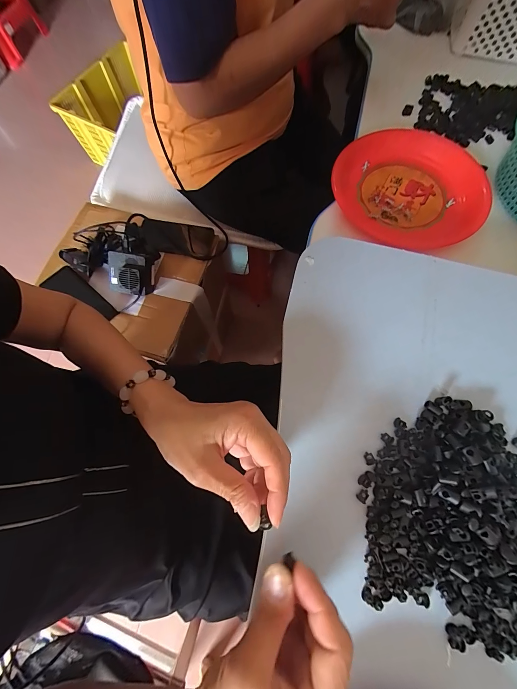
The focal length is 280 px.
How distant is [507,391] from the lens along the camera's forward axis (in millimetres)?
284

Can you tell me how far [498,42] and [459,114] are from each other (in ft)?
0.562

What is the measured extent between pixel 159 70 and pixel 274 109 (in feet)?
0.658

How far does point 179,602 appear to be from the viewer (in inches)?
14.40

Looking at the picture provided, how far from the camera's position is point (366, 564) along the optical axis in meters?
0.243

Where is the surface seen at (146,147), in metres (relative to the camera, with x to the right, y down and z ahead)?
(-0.228, -0.404, 0.565)

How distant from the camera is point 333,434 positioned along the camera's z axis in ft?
0.903

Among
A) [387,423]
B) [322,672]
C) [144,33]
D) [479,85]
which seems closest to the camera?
[322,672]

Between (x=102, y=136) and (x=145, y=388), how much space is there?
1.133m

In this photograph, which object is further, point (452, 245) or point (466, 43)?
point (466, 43)

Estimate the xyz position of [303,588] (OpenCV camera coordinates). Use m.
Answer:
(0.029, 0.157, 0.177)

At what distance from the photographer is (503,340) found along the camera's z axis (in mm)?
299

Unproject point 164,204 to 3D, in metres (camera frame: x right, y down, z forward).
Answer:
(-0.223, -0.331, 0.653)

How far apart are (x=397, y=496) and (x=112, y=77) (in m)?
1.574

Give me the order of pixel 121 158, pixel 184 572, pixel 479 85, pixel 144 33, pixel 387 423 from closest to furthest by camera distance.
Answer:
pixel 387 423, pixel 184 572, pixel 144 33, pixel 479 85, pixel 121 158

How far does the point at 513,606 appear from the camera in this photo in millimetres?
228

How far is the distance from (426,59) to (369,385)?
0.643 metres

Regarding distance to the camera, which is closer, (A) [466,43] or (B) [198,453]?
(B) [198,453]

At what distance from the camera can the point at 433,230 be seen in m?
0.407

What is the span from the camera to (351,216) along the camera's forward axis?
41.3cm

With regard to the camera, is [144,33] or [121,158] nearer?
[144,33]

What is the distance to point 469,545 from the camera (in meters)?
0.229

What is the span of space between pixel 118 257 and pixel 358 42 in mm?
611
